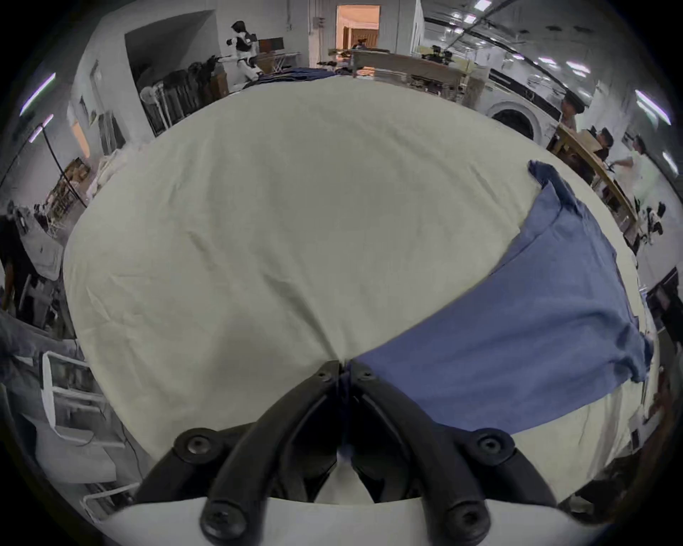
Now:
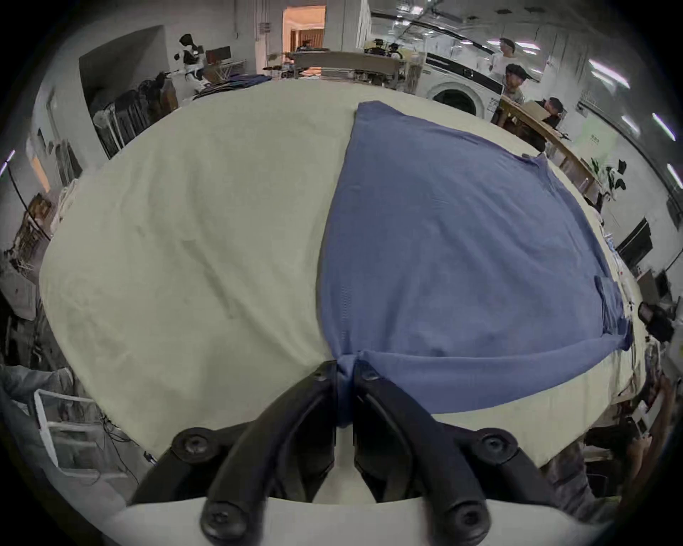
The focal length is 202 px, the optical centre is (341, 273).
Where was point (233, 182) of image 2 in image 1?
[330, 203]
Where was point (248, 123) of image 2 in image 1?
[328, 123]
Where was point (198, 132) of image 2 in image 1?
[265, 122]
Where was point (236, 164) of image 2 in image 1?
[328, 177]
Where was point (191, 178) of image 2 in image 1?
[267, 184]
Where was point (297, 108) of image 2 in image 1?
[379, 115]
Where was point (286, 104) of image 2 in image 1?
[365, 108]
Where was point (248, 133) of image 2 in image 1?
[332, 136]
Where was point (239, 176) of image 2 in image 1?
[338, 197]
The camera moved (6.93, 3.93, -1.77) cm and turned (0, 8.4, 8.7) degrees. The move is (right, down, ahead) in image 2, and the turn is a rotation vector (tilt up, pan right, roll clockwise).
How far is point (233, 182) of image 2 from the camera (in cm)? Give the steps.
In image 1: (330, 203)
Lens distortion: too large to triangulate
Depth ~ 17.3 cm
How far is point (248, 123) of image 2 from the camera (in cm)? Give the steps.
In image 1: (328, 123)
Lens distortion: too large to triangulate
Depth ~ 26.0 cm
